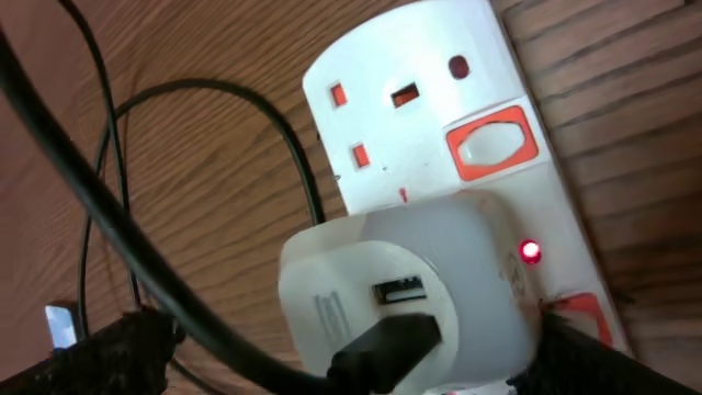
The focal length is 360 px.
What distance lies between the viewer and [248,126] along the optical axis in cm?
18.3

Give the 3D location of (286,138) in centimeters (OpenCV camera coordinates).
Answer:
(-2.8, -2.7, 16.7)

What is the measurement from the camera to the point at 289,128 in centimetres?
16.7

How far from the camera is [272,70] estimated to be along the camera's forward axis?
0.17m

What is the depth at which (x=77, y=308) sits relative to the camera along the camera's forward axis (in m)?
0.34

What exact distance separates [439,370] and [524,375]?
0.094 feet

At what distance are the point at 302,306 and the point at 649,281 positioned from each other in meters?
0.10

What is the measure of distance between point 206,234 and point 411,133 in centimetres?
15.6

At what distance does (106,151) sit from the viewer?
0.878ft

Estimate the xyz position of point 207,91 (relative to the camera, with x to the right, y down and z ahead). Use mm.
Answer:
(-77, -58, 196)

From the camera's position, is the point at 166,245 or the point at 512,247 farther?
the point at 166,245

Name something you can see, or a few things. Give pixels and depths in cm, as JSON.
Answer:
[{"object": "small red lamp", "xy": [531, 251], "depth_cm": 9.7}, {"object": "white adapter", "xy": [406, 273], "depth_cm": 7.9}, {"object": "orange-red switch", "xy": [490, 139], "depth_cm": 9.8}]

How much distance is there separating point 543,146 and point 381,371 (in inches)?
2.88

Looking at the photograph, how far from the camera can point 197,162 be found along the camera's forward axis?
21.0 centimetres

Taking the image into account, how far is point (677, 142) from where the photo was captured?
0.10 m

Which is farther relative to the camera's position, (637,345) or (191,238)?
(191,238)

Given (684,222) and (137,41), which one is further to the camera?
(137,41)

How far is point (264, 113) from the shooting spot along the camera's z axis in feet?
0.57
